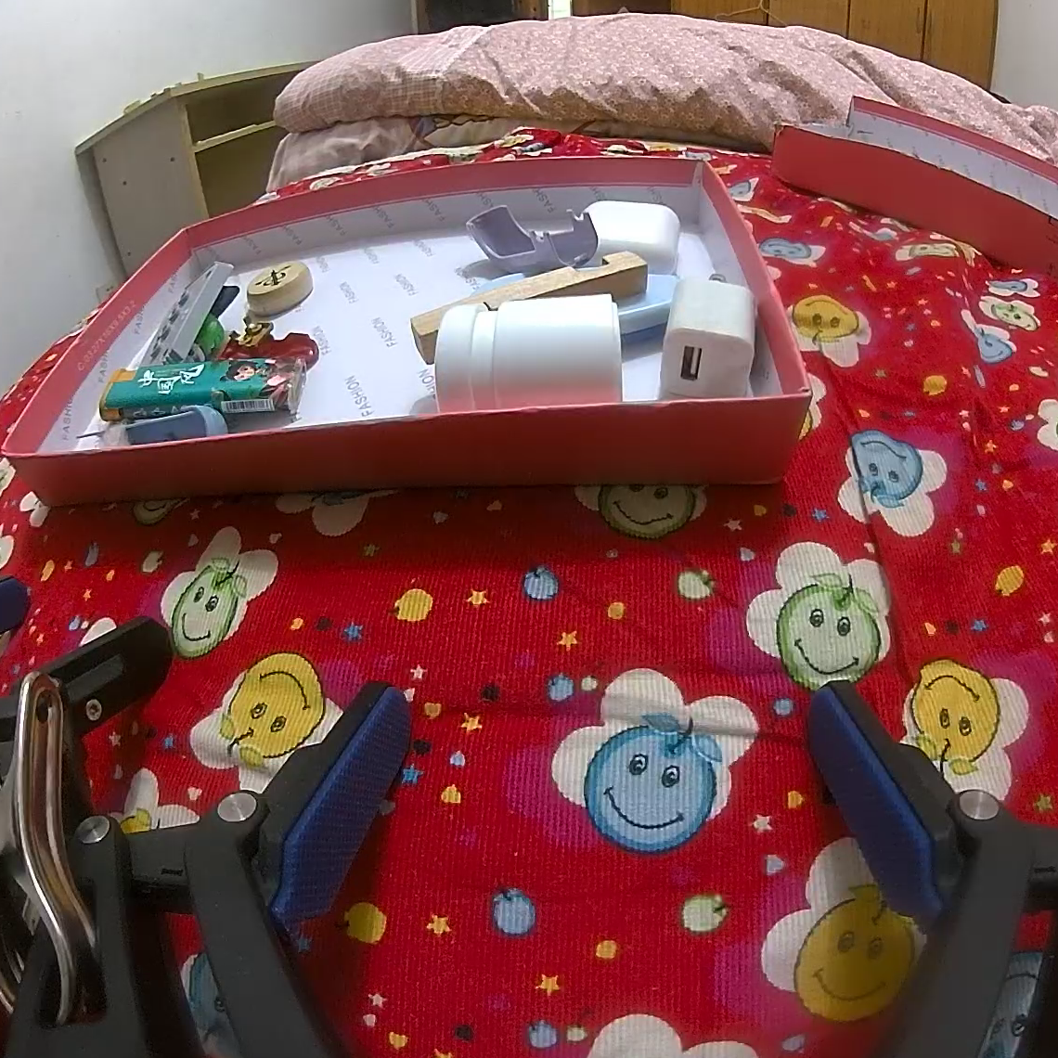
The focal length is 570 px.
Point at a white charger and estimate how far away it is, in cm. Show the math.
Position in the image: (708, 339)
Edges: (665, 337), (755, 344)
Size in the image = sqrt((755 - 665)^2 + (344 - 337)^2) = 90 px
Actual size ≈ 2.5 cm
Distance from the camera = focal length * actual size / size in the image = 570 * 2.5 / 90 = 15.8 cm
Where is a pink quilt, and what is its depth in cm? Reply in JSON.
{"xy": [658, 68], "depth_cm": 54.0}
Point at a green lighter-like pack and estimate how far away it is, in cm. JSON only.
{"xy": [203, 387], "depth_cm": 14.8}
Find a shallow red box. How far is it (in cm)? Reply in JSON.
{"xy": [424, 459], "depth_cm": 13.2}
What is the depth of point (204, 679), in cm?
11.3
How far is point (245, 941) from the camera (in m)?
0.04
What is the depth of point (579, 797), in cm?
10.4
